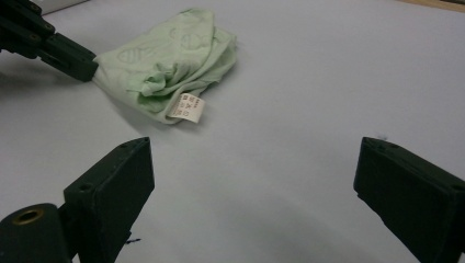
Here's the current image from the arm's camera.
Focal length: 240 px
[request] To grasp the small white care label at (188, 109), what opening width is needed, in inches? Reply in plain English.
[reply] The small white care label at (188, 109) is approximately 0.8 in in width.
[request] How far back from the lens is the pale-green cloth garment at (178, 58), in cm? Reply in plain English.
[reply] In this image, the depth of the pale-green cloth garment at (178, 58) is roughly 20.1 cm.
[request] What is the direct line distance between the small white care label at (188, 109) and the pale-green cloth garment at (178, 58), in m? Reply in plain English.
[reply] A string stretched from the small white care label at (188, 109) to the pale-green cloth garment at (178, 58) would measure 0.053 m.
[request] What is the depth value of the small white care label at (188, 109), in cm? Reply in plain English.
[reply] In this image, the depth of the small white care label at (188, 109) is roughly 17.6 cm.
